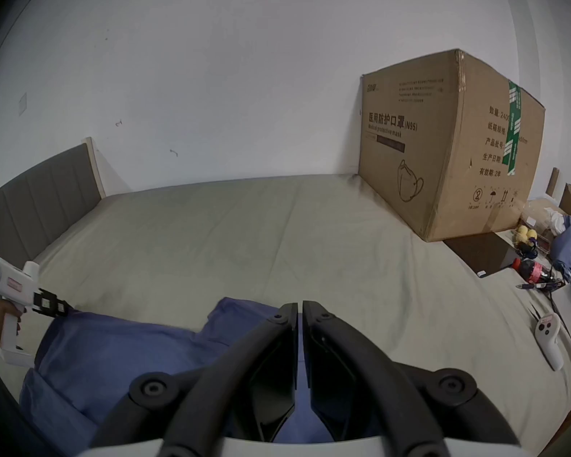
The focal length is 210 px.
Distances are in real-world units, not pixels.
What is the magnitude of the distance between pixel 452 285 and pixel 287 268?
36.1cm

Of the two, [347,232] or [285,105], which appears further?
[285,105]

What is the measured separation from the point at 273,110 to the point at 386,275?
2.656 ft

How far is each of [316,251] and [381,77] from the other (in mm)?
688

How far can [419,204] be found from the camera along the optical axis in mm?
494

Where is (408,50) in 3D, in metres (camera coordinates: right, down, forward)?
(0.594, -0.884, 0.629)

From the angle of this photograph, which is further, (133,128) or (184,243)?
(133,128)

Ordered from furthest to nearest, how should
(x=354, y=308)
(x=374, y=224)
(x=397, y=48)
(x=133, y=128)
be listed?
(x=133, y=128), (x=397, y=48), (x=374, y=224), (x=354, y=308)

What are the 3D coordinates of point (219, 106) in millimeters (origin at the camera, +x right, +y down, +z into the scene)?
(-310, -546, 798)

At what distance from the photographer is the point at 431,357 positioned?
22.4 centimetres

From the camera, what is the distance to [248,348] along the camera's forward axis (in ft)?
0.221

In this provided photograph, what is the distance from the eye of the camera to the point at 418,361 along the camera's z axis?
0.739 feet

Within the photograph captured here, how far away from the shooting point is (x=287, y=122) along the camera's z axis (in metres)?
0.854

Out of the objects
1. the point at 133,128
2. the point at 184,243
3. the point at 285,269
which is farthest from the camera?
the point at 133,128

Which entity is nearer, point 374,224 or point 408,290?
point 408,290

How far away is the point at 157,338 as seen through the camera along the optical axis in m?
0.276

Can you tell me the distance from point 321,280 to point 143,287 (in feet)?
1.279

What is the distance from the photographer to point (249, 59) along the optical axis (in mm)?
688

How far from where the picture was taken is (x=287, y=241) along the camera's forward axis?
51.0 centimetres

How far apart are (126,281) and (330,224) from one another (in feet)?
1.824

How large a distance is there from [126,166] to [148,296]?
94.9 centimetres

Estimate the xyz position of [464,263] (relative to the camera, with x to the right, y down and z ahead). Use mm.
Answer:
(437, 97, 373)

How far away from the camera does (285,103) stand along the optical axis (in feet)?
2.652
